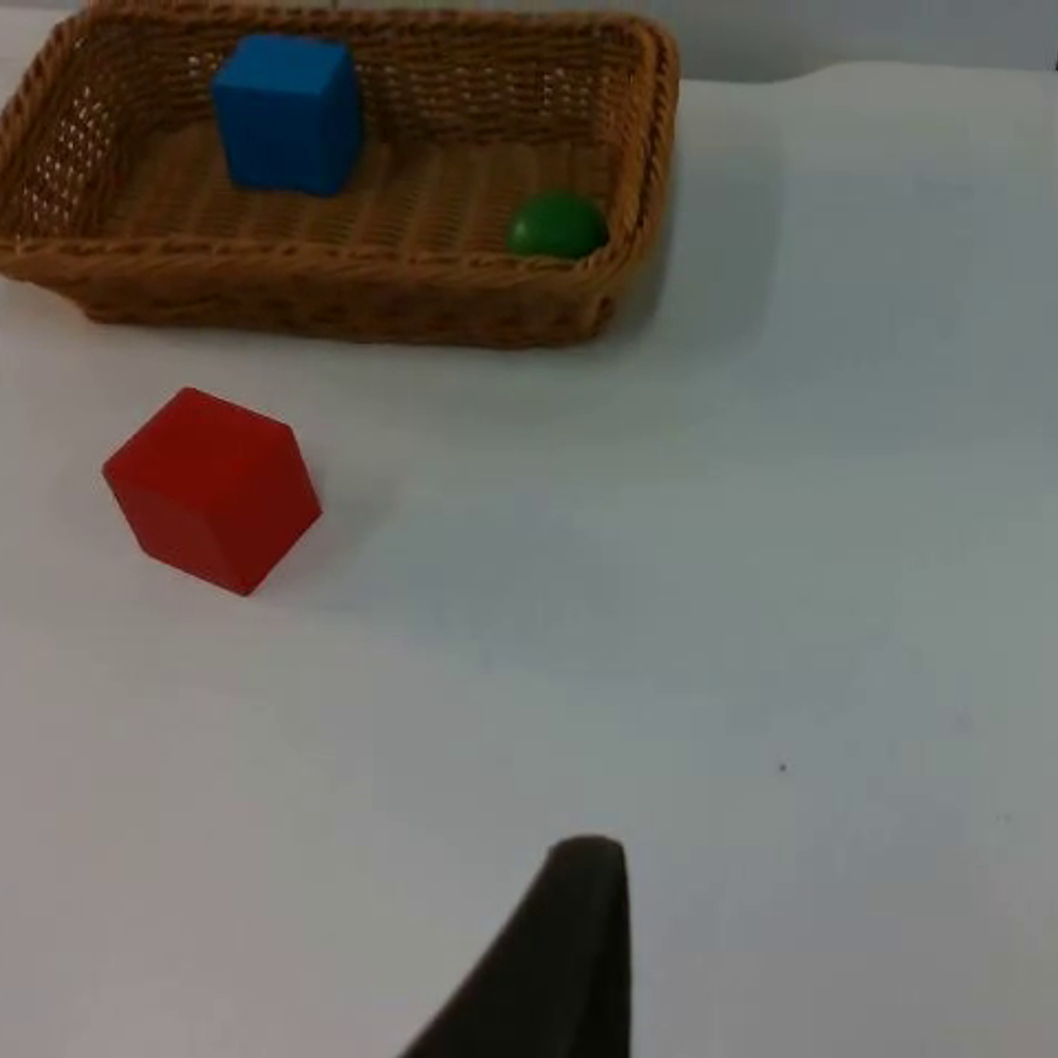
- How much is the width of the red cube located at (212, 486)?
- Probably around 6.6 cm.
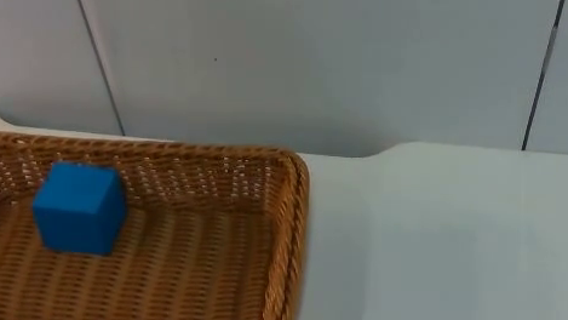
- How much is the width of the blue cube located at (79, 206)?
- Probably around 7.2 cm.
